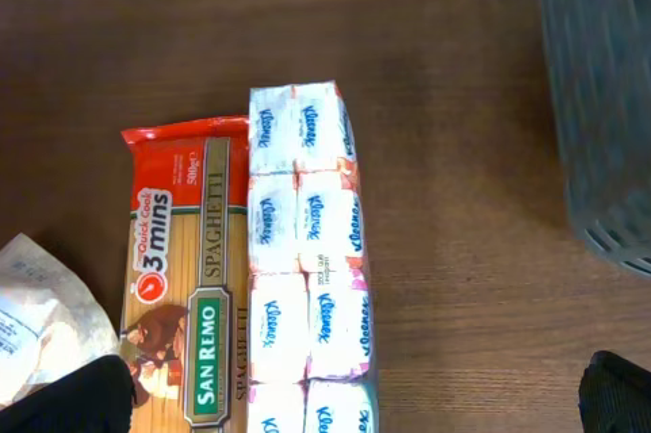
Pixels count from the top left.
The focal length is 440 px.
Operator: If you tore the picture into two strips with a vertical tear separating the San Remo spaghetti packet @ column 186, row 278 from the Kleenex tissue pack, which strip would the Kleenex tissue pack be on, the right or left strip?
Robot: right
Operator: An arm moving in from the image's right side grabs the first object it reaches horizontally. Which is it, the San Remo spaghetti packet @ column 186, row 278 or the Kleenex tissue pack?
Robot: the Kleenex tissue pack
Operator: Suppose the picture is drawn on a screen starting at its bottom row. Which shows up first, the Kleenex tissue pack or the San Remo spaghetti packet @ column 186, row 278?
Robot: the Kleenex tissue pack
